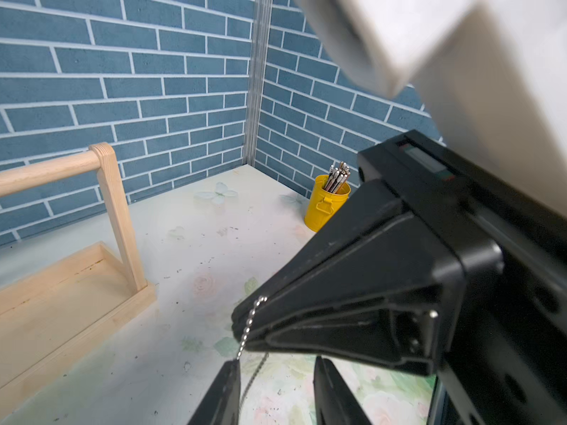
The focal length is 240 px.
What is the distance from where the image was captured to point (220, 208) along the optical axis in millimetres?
624

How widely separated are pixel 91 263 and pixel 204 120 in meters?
0.445

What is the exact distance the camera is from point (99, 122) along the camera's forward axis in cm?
48.6

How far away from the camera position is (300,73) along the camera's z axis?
2.220 ft

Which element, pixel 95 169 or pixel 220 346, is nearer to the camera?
pixel 95 169

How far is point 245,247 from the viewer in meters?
0.530

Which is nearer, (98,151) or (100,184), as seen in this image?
(98,151)

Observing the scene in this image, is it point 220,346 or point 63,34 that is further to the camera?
point 63,34

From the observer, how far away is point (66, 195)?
490mm

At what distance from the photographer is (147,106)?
54.9 centimetres

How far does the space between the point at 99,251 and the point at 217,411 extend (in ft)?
1.585

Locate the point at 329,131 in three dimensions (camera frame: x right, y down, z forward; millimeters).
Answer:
(125, -209, 682)

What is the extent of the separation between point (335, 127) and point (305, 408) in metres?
0.596

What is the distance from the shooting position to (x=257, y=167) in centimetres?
88.0

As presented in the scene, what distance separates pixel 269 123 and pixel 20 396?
0.757 m

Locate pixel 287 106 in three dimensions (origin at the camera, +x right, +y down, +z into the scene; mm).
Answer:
(11, -294, 730)

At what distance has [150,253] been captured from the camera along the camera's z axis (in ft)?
1.526

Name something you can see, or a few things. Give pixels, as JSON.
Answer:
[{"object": "necklace", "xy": [248, 328]}]
